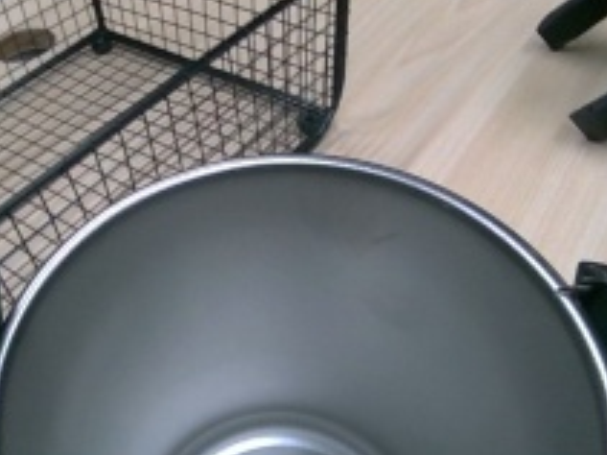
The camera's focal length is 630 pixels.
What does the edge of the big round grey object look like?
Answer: It has a shiny silver rim running around it.
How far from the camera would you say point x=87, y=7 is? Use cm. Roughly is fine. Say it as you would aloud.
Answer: Forty-six centimetres
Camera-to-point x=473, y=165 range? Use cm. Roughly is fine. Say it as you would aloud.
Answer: Thirty-six centimetres
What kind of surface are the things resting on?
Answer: A light wood-look surface
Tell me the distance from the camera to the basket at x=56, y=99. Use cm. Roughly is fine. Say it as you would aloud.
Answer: Forty-one centimetres
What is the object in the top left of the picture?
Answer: It is a black wire mesh basket.
